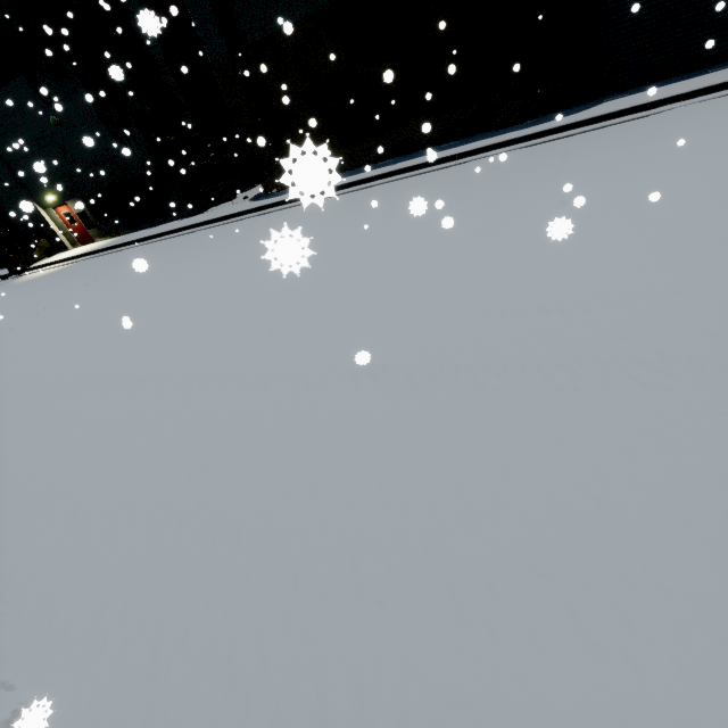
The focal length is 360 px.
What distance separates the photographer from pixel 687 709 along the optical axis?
5.19 feet

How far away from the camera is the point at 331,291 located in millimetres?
6336

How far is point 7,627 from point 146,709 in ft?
5.52

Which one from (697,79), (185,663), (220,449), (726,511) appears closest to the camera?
(726,511)

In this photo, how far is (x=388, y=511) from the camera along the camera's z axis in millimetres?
2744

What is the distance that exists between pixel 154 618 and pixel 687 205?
774 centimetres

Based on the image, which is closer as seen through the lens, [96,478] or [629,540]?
[629,540]

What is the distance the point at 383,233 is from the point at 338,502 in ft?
21.6

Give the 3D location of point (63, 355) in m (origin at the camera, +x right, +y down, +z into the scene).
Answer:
(-6.50, -0.18, 7.86)

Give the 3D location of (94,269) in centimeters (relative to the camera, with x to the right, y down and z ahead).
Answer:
(-1176, -415, 1591)

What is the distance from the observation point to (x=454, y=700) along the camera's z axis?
182 cm

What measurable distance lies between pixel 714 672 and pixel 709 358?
2330mm

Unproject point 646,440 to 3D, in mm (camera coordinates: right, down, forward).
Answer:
(2010, 546, 2588)

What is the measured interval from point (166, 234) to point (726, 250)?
1922 centimetres

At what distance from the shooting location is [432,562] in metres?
2.36

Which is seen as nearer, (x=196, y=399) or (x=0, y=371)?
(x=196, y=399)

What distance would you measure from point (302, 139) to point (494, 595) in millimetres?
17380

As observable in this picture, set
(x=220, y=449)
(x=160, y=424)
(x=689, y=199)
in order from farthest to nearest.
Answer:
1. (x=689, y=199)
2. (x=160, y=424)
3. (x=220, y=449)

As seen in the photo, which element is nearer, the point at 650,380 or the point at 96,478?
the point at 650,380

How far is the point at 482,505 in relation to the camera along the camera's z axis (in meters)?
2.57

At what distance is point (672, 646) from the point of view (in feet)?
5.72

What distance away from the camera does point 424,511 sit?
2.66 meters

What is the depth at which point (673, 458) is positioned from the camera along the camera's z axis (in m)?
2.43
